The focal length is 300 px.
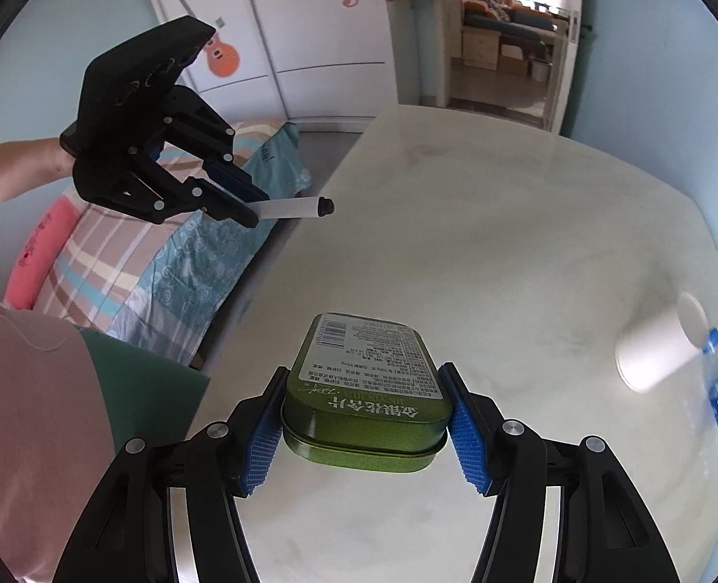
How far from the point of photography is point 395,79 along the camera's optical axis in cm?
140.6

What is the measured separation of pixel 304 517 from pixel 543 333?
0.26m

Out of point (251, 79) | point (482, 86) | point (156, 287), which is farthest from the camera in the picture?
point (482, 86)

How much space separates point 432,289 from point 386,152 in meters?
0.24

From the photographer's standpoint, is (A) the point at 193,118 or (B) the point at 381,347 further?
(A) the point at 193,118

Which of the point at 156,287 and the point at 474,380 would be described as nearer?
the point at 474,380

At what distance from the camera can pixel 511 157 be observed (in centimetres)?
36.7

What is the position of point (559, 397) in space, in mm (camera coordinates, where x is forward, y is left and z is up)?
(201, -170, -89)

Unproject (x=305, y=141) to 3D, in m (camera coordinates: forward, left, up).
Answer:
(1.843, 0.371, 1.030)

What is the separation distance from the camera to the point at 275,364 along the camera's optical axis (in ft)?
0.85

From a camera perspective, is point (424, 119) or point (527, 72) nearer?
point (424, 119)

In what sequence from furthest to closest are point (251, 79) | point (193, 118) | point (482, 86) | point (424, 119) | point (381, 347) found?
point (482, 86)
point (251, 79)
point (424, 119)
point (193, 118)
point (381, 347)

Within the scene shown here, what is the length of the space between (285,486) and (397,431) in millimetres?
177

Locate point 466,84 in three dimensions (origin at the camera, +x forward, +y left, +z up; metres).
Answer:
(2.187, -0.994, 1.950)

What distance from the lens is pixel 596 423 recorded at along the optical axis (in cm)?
17.9

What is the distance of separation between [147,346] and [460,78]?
10.585 ft

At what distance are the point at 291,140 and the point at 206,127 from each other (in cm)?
117.8

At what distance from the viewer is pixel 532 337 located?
0.766ft

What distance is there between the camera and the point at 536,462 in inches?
2.29

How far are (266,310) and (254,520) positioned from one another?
7.99 inches

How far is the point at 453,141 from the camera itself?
1.309 ft

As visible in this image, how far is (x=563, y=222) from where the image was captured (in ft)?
0.96

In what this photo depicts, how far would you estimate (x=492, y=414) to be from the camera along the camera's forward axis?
82 mm
